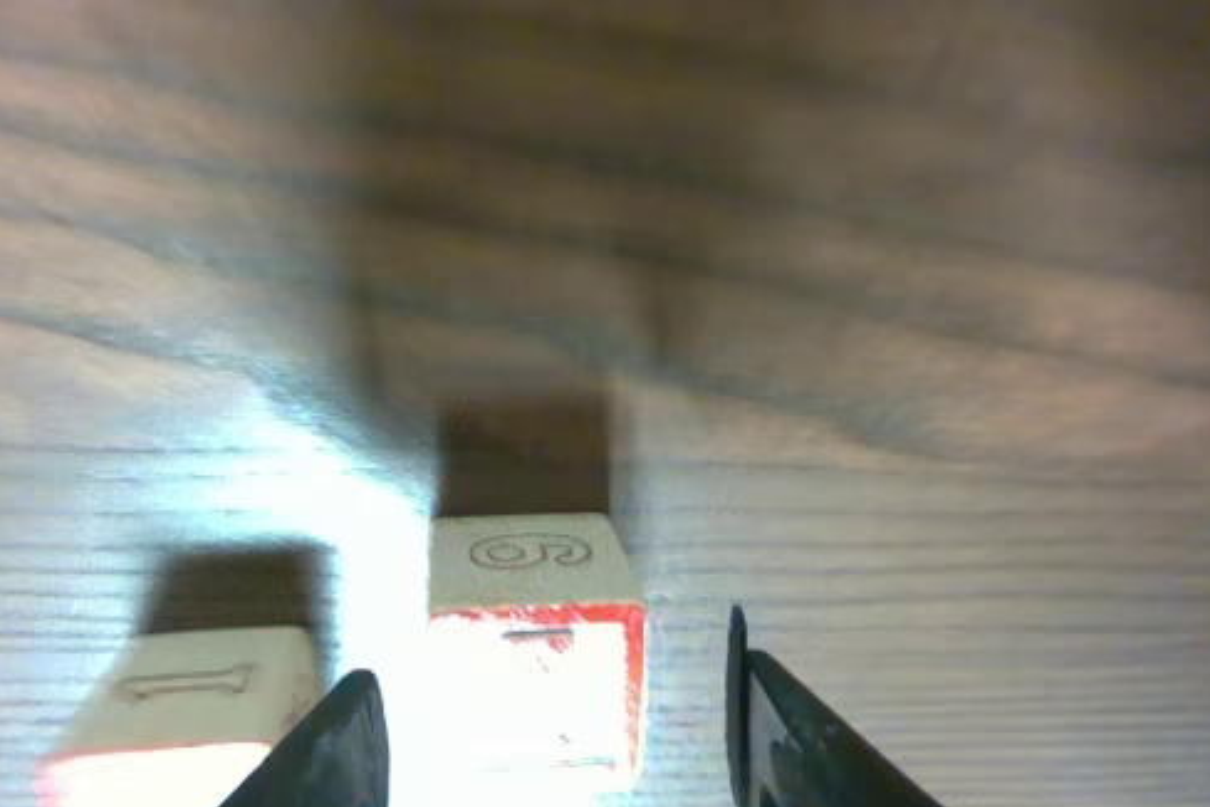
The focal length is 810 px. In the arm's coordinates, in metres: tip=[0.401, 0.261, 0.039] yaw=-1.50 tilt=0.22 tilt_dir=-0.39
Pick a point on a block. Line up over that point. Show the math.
Block: pixel (535, 647)
Spot straight below the gripper: (531, 691)
Error right in the image ≈ 0.000 m
Error up in the image ≈ 0.006 m
Image right, in the arm's axes = (cos(yaw), sin(yaw)) = (cos(-1.50), sin(-1.50)) = (0.071, -0.997)
Image up, in the arm's axes = (-sin(yaw), cos(yaw)) = (0.997, 0.071)
Move = error right × image right + error up × image up = 0.000 × (0.071, -0.997) + 0.006 × (0.997, 0.071) = (0.006, 0.000) m
New position = tip + move = (0.401, 0.261) + (0.006, 0.000) = (0.407, 0.261) m
Distance to move = √(0.006² + 0.000²) = 0.006 m
Already lined up (within 0.02 m)? 0.006 < 0.02, so yes
